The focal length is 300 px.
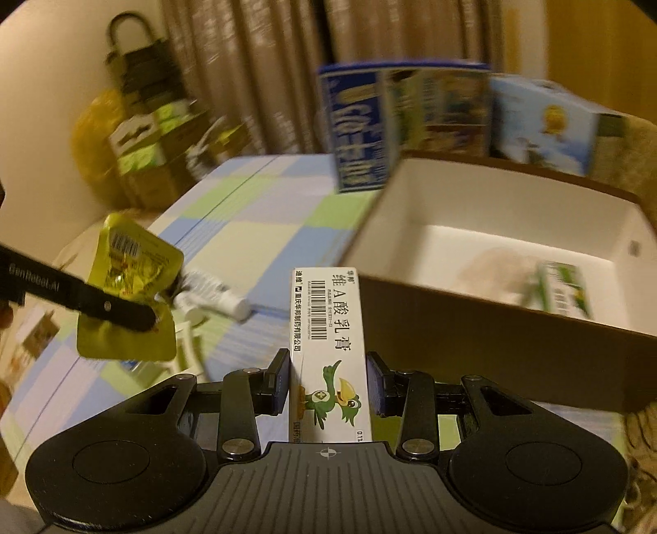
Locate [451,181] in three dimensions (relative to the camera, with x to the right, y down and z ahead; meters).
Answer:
(0.161, -0.133, 0.365)

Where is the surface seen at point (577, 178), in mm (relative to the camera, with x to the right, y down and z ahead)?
(310, -130, 273)

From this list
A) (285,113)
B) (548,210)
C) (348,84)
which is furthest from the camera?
(285,113)

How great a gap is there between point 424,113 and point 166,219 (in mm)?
538

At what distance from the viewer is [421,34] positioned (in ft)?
3.167

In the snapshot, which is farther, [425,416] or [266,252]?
[266,252]

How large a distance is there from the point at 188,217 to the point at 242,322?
328 mm

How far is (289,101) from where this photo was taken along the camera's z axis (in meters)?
1.434

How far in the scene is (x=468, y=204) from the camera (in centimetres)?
37.7

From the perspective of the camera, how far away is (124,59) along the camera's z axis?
110.4 centimetres

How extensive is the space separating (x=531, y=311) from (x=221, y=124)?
1.353 m

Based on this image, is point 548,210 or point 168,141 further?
point 168,141

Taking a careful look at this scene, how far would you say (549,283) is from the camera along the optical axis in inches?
10.95

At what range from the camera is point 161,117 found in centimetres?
121.0

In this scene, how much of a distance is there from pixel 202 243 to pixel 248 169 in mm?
286

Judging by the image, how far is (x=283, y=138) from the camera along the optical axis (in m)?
1.631

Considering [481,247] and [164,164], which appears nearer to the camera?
[481,247]

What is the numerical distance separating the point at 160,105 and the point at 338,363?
6.484ft

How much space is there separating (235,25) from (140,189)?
99.2 cm

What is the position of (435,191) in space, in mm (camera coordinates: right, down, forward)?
(144, -125, 386)

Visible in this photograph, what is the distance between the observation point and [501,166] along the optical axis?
318mm

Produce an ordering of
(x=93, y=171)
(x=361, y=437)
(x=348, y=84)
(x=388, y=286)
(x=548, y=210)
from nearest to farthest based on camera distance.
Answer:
(x=361, y=437), (x=388, y=286), (x=548, y=210), (x=348, y=84), (x=93, y=171)

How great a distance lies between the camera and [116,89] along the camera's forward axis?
3.761 feet
